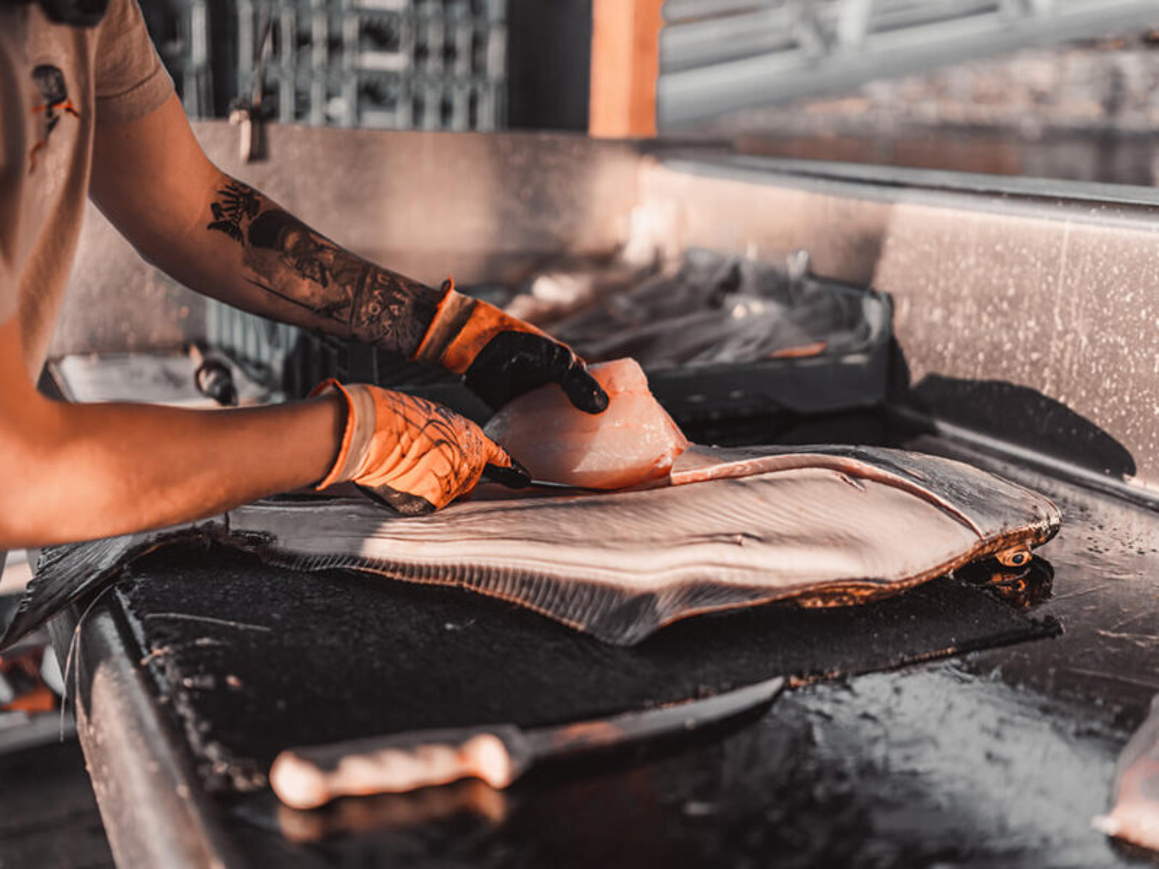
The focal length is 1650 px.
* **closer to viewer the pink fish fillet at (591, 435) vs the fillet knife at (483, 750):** The fillet knife.
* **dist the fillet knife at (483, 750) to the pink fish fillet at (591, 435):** 1.5 feet.
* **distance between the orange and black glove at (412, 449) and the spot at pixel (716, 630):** 0.9 feet.
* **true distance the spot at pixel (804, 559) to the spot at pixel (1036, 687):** 0.6 feet.
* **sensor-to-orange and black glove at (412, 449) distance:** 4.2 feet.
